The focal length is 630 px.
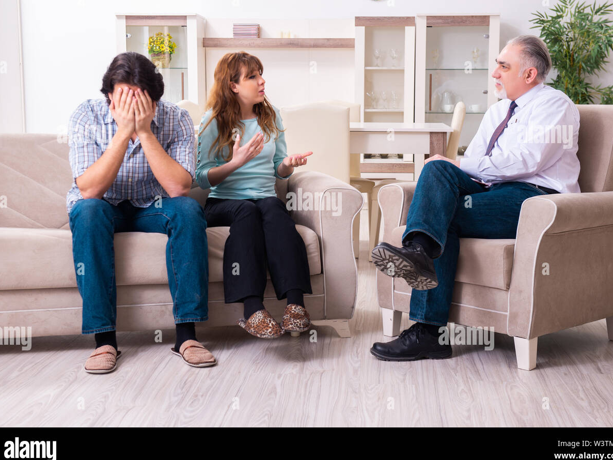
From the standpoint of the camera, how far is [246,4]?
5.77 metres

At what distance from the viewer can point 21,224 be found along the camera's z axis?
2.36 metres

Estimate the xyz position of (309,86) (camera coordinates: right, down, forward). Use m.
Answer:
(0.02, -1.33, 5.87)

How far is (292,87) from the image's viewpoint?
5881 mm

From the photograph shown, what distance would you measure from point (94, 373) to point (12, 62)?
4786mm

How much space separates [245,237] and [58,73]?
15.2 feet

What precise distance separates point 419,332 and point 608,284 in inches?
26.0

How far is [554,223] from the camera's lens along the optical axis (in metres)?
1.81

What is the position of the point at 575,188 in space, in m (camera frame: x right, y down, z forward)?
(0.91, -0.14, 2.12)

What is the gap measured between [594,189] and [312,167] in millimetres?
1579

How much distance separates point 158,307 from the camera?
2.10 meters

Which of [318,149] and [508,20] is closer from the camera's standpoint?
[318,149]

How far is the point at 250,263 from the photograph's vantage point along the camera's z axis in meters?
2.01

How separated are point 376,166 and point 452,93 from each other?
3.50ft

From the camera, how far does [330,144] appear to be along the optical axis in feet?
11.1

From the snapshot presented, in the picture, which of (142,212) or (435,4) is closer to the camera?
(142,212)

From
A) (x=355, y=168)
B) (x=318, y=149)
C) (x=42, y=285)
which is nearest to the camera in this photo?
(x=42, y=285)

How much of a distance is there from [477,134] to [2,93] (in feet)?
15.6

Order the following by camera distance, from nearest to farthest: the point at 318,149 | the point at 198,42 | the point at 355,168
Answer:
the point at 318,149 → the point at 355,168 → the point at 198,42

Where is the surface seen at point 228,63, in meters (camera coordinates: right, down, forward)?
(-0.29, -0.62, 2.38)

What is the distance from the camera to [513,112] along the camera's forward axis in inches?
88.1

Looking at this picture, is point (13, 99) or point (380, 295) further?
point (13, 99)

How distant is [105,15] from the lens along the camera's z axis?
5.83 m
